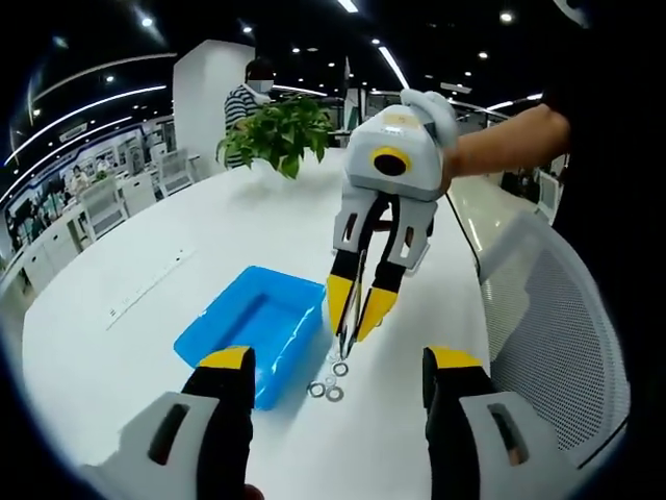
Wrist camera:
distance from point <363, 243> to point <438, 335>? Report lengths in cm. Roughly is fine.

Close to 18 centimeters.

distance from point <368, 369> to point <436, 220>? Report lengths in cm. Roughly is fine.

Close to 47 centimeters.

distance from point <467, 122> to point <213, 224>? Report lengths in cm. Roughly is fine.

Close to 631 centimeters.

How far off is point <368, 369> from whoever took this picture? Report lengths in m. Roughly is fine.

Close to 0.23 meters.

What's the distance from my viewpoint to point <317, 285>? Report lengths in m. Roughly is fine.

Maybe 0.27 meters.

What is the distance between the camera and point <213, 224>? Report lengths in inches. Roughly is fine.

The camera is 21 inches from point <213, 224>.

